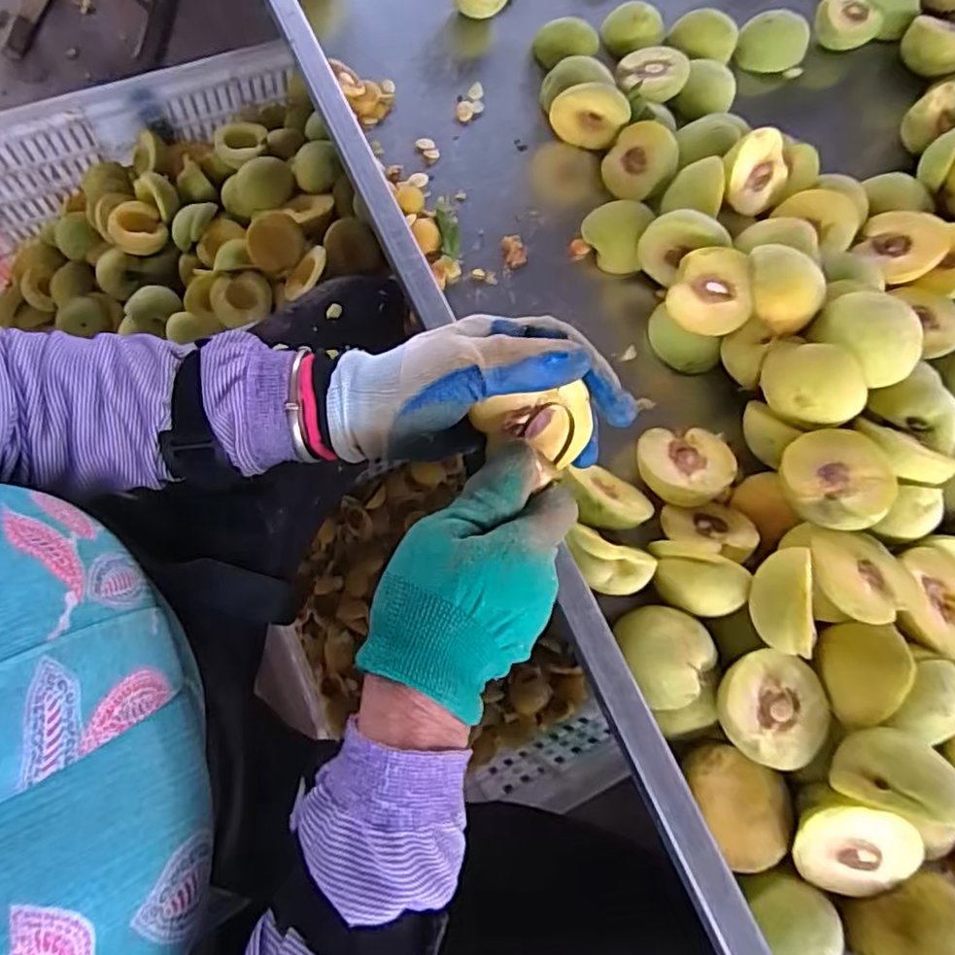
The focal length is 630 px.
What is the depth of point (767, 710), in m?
0.348
